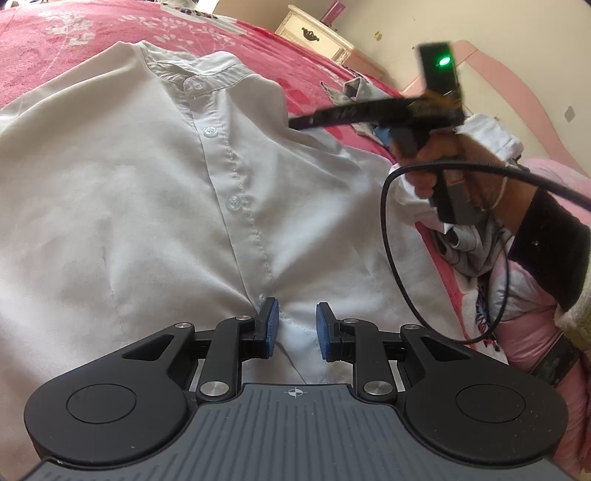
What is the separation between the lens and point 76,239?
0.109 m

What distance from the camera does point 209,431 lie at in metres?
0.046

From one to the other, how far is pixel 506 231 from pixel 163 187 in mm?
495

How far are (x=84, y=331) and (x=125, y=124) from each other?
0.509 ft

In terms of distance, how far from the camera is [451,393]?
55 mm

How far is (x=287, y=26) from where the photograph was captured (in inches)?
46.65

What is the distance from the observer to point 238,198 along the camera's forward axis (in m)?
0.183

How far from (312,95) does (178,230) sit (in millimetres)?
413

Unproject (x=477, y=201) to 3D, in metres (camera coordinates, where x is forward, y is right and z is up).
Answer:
(0.237, 0.184, 0.044)

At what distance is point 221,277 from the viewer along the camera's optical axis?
0.146 meters

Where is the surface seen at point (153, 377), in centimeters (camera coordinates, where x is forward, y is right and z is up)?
(6.1, -3.9, -3.6)

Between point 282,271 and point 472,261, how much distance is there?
36.8 centimetres

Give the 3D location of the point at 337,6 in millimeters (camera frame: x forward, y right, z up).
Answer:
(1041, 211, 1239)

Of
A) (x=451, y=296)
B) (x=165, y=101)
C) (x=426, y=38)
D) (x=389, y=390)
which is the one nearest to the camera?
(x=389, y=390)

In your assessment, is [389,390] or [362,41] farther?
[362,41]

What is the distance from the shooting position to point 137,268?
0.119m

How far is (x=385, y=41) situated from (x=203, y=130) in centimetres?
163.8

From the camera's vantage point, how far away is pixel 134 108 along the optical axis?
0.180 metres

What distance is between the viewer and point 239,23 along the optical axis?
0.491m

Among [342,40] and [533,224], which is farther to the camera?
[342,40]

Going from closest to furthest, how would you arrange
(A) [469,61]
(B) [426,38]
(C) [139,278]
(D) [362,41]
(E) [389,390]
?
1. (E) [389,390]
2. (C) [139,278]
3. (A) [469,61]
4. (B) [426,38]
5. (D) [362,41]

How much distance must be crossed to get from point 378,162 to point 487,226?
253 mm

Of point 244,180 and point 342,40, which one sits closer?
point 244,180
